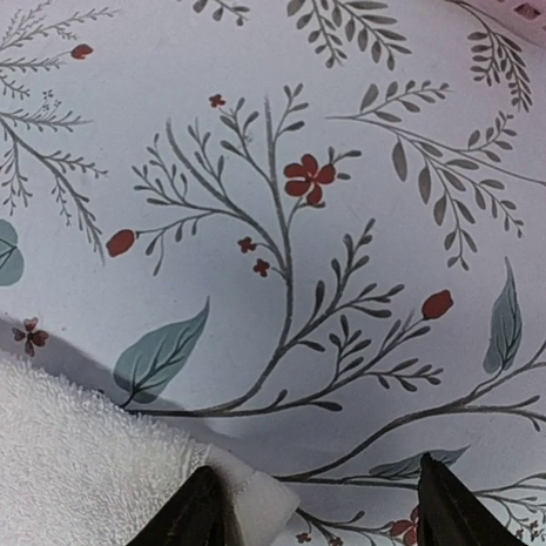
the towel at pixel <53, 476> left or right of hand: left
